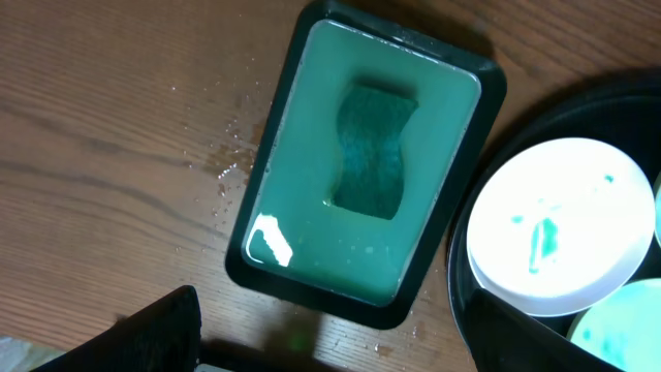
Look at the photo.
Distance from the claw tips to the dark green sponge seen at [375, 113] is estimated at 234 mm.
With respect to the fingers, the white plate seen at [561, 233] is located on the right.
In the left-right direction, the black tray seen at [611, 115] is displaced from the claw by 270 mm right.
Relative to the camera, the white plate seen at [561, 233] sits at a depth of 346 mm.
